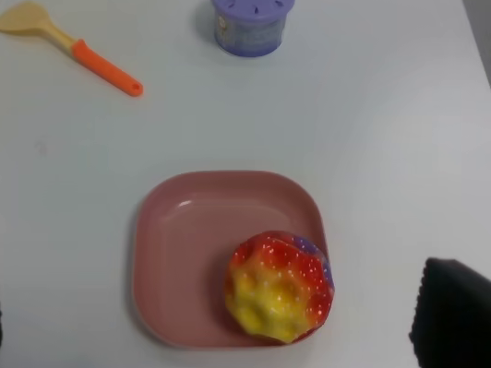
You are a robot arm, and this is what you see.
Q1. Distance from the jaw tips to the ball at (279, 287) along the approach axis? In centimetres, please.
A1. 16.8 centimetres

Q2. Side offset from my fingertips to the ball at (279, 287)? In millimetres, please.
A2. right by 49 millimetres

